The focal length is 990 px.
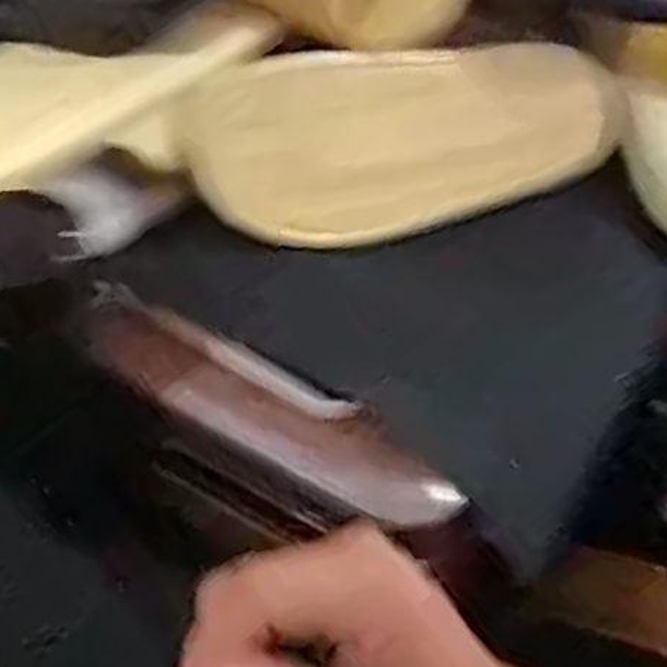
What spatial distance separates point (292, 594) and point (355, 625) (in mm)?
21

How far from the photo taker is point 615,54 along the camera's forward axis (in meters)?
0.622

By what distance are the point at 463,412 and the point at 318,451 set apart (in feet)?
1.274

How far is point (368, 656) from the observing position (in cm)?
31.6

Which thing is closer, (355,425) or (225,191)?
(355,425)

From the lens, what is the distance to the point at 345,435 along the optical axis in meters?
0.474

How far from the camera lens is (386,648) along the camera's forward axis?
318mm

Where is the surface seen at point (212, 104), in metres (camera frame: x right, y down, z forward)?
(-0.063, -0.120, 0.505)

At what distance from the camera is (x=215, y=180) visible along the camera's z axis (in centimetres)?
51.9

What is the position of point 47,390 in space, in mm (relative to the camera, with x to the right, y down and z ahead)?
(-143, 27, 501)

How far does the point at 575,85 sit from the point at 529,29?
68mm

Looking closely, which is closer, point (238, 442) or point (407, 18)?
point (238, 442)

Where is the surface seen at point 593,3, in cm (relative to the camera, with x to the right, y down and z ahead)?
(15.9, -20.2, 59.1)

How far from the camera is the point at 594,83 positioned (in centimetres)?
61.1

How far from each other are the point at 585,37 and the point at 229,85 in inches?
9.79

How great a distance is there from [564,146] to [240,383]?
9.51 inches

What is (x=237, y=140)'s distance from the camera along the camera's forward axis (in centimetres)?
51.5

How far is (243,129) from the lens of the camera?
1.685 ft

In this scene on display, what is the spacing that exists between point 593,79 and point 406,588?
0.398 m

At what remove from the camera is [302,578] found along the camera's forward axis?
317 millimetres
